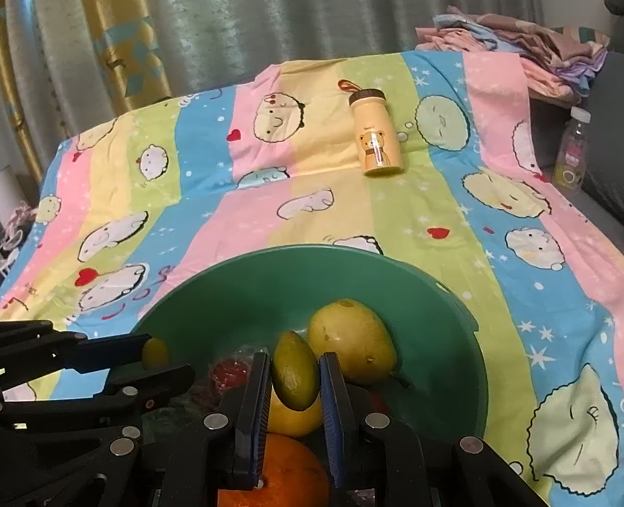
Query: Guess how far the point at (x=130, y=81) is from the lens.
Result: 814mm
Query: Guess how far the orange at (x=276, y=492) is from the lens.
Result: 113mm
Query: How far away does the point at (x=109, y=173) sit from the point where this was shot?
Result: 582mm
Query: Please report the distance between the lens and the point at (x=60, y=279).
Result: 423mm
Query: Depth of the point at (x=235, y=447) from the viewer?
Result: 67mm
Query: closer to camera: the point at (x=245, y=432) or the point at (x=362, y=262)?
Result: the point at (x=245, y=432)
